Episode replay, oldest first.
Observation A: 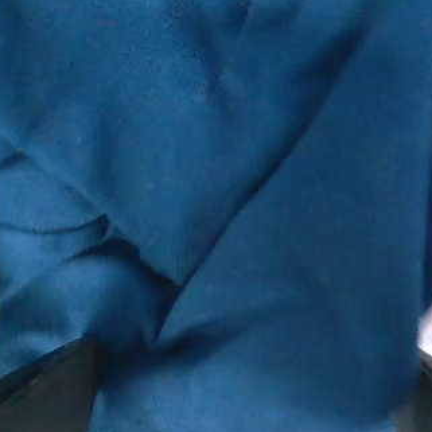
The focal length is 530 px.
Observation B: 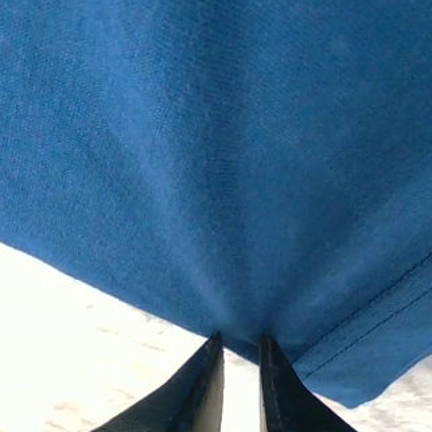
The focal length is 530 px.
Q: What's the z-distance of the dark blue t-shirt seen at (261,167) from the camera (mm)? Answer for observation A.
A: 117
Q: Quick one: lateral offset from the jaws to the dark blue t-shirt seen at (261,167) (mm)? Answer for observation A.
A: 6 to the right
